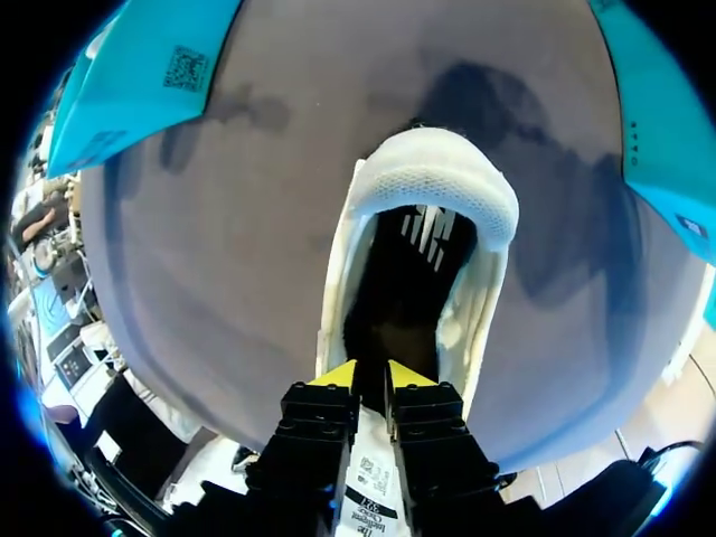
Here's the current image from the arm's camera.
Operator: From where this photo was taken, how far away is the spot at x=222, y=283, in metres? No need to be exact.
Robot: Roughly 0.21 m.
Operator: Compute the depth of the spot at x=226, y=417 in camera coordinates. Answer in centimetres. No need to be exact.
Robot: Roughly 34 cm.
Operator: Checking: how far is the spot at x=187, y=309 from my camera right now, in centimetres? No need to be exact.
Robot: Roughly 23 cm.
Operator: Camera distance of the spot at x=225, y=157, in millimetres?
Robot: Roughly 155 mm.
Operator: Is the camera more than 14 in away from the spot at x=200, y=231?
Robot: No.
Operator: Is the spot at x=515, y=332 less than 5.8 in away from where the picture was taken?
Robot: No.
